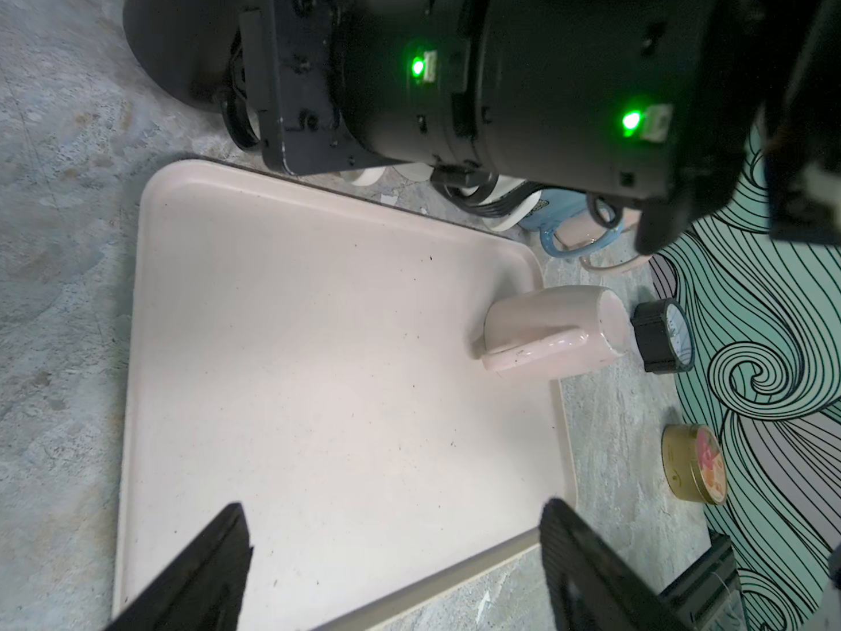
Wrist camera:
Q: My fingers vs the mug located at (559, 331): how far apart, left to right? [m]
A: Right: 0.137 m
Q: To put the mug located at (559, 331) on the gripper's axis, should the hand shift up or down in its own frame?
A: Down
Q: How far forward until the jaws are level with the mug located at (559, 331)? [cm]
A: About 20.4 cm
